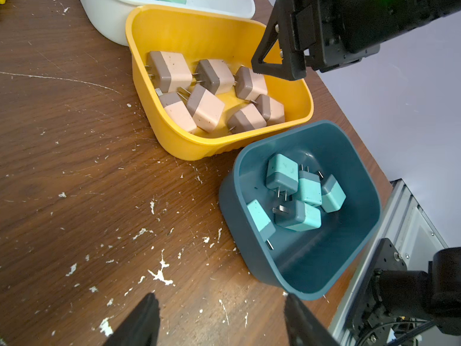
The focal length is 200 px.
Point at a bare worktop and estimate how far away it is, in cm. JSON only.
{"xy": [42, 175], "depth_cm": 18.3}
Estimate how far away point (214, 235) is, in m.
0.241
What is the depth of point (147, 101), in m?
0.208
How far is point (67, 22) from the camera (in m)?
0.237
